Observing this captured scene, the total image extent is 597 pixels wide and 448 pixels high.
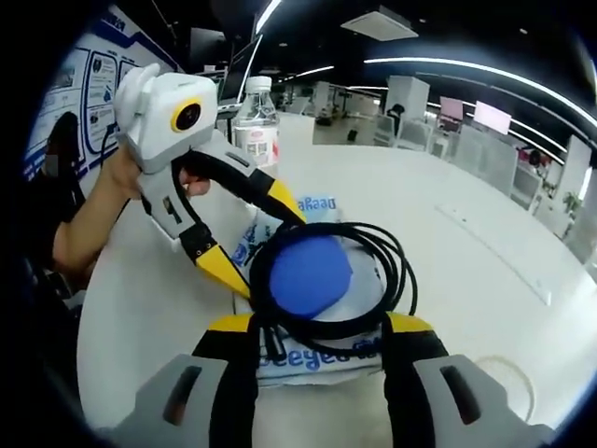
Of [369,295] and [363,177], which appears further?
[363,177]

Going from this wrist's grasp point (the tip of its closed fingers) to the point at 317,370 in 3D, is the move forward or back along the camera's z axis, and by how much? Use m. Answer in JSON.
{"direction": "back", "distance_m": 0.036}

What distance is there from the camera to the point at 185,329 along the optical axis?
118 mm

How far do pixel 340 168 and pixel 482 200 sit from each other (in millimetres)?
433

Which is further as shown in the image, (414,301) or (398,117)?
(398,117)

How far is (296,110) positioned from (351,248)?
2627 millimetres

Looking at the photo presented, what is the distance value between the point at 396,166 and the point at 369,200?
0.934ft

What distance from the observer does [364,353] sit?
103 millimetres

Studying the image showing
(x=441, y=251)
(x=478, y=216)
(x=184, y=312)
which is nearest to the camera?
(x=184, y=312)

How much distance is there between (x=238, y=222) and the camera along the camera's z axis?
0.795 feet

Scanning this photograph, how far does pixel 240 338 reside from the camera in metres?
0.08

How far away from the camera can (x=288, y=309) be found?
13.4 centimetres

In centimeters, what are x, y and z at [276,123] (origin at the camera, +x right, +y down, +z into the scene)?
(-5.1, -12.7, 21.4)

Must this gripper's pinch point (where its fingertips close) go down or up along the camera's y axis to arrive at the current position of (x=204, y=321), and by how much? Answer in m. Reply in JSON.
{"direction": "down", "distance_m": 0.021}

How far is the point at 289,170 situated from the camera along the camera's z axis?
411 mm

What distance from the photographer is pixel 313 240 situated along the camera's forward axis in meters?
0.20

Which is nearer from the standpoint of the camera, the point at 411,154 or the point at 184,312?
the point at 184,312

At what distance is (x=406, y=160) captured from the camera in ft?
2.05

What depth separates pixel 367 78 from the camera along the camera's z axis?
3.84 m

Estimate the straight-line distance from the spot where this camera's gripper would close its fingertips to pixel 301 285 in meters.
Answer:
0.04

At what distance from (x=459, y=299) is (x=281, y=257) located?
0.19 meters

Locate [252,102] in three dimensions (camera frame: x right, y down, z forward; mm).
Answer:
(-80, -150, 193)

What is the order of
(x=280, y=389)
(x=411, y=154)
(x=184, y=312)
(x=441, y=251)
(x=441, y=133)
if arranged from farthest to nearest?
(x=441, y=133) → (x=411, y=154) → (x=441, y=251) → (x=184, y=312) → (x=280, y=389)

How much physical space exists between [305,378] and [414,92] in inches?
211.31

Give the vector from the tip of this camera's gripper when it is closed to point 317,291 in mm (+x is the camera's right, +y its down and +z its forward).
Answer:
(-12, -5, 22)

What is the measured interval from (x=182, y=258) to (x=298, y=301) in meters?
0.14

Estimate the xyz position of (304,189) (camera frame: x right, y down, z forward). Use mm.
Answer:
(-24, -67, 337)
